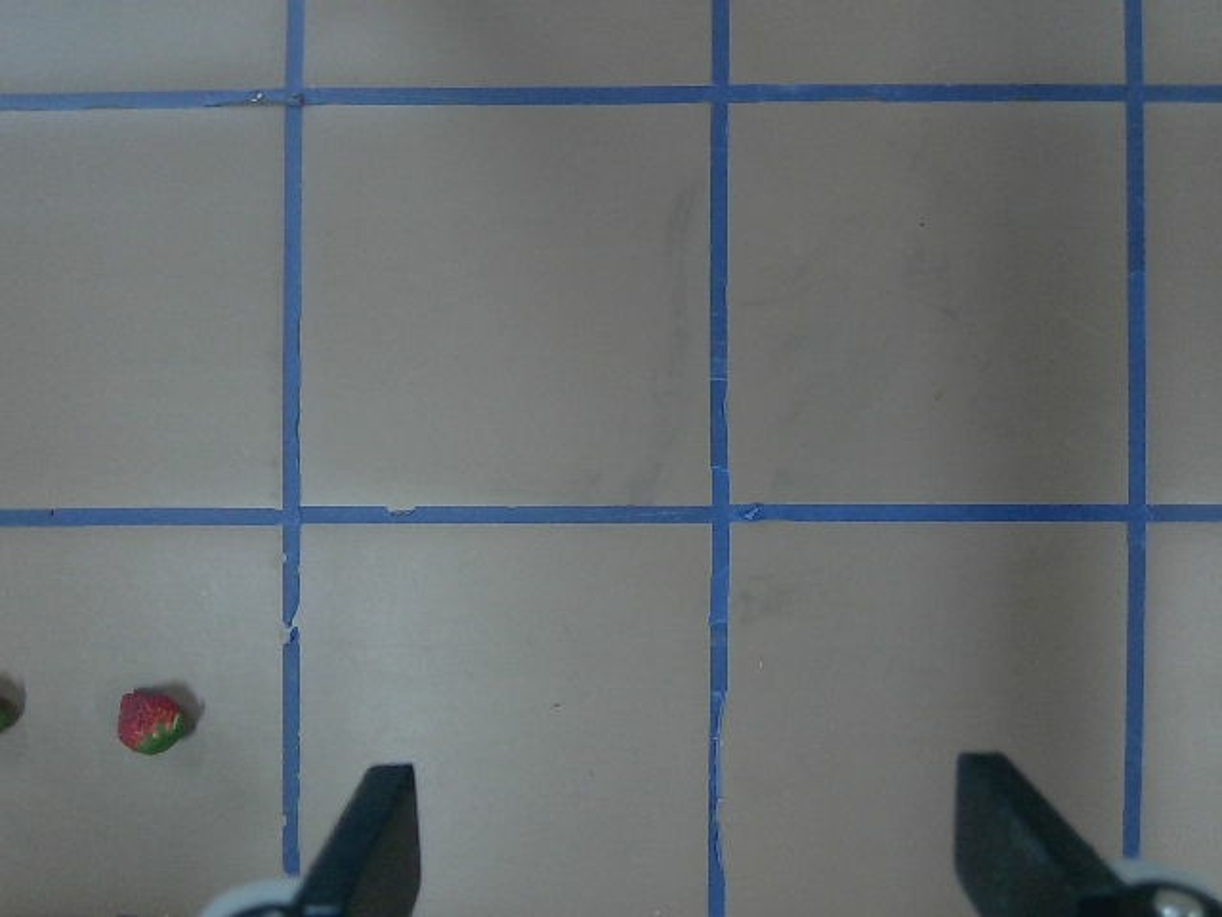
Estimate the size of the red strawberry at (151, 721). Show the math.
Physical span ≈ 3.3 cm
Edges: (151, 692), (151, 753)
Apparent span = 753 - 692 = 61 px
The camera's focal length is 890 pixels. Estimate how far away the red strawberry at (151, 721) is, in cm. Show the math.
Distance from the camera = focal length × physical span / apparent span = 890 × 3.3 / 61 = 48.1 cm
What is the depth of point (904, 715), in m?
0.502
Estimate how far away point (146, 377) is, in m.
0.502
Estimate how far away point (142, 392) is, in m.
0.502
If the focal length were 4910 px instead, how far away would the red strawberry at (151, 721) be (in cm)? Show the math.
Distance from the camera = focal length × physical span / apparent span = 4910 × 3.3 / 61 = 265.6 cm
